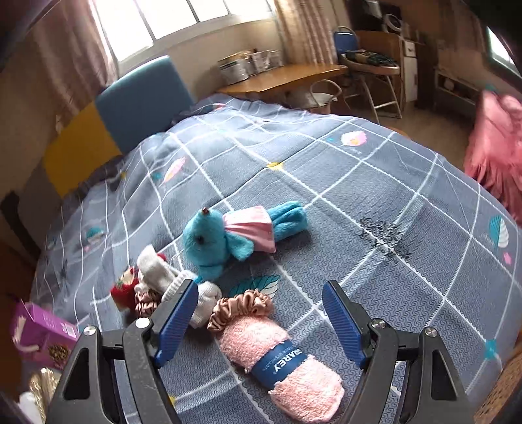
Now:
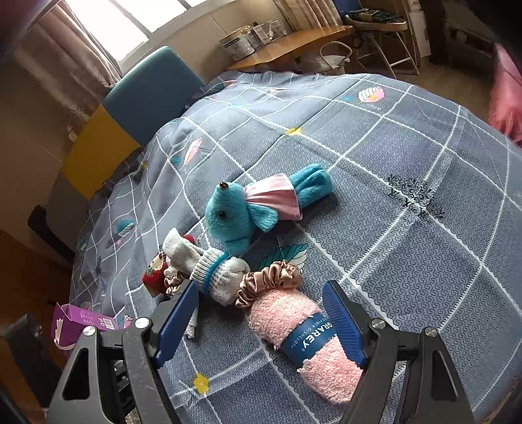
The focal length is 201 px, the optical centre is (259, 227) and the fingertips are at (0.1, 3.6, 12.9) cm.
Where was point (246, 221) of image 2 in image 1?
[222, 248]
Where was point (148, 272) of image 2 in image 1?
[118, 285]
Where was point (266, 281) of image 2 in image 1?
[240, 308]
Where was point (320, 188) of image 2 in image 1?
[296, 224]
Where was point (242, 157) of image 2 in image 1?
[222, 184]
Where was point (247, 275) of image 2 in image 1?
[222, 300]
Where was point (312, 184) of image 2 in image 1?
[288, 220]
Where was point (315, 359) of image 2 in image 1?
[287, 382]
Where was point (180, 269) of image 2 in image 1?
[153, 287]
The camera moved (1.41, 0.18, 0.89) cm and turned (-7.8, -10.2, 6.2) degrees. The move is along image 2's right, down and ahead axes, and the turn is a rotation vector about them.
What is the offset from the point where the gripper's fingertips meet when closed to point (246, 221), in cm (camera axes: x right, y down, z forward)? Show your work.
Match in image 1: (222, 248)
Lens distortion: small
With the camera's turn undone = (222, 248) rotated by (7.8, 10.2, -6.2) degrees = (259, 222)
Disparity in x = 259 - 246 = 13 px
Pixels from centre = 259 - 259 = 0 px
Depth = (focal length × move right - pixels from centre × move ahead) / disparity = (201 × 1.41 - 0 × 0.89) / 13 = (283.41 - 0) / 13 = 283.41 / 13 = 21.8 cm
Right of the camera = (x - centre x) × depth / focal length = (246 - 259) × 21.8 / 201 = -1.4 cm
Down from the camera = (y - centre y) × depth / focal length = (221 - 227) × 21.8 / 201 = -0.7 cm
From the fingertips = (right, down, depth) - fingertips = (-1.4, -0.7, 21.8) - (0.1, 3.6, 12.9) = (-1.5, -4.3, 8.9) cm
Between the fingers? no
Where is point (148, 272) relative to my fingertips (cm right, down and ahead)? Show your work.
Match in image 1: (118, 285)
Lens distortion: too large to triangulate
Depth ≈ 25.9 cm
Right of the camera ≈ -16.3 cm
Down from the camera ≈ 6.6 cm
From the fingertips = (right, down, depth) - fingertips = (-16.3, 6.6, 25.9) - (0.1, 3.6, 12.9) = (-16.4, 3.0, 13.0) cm
Between the fingers? no
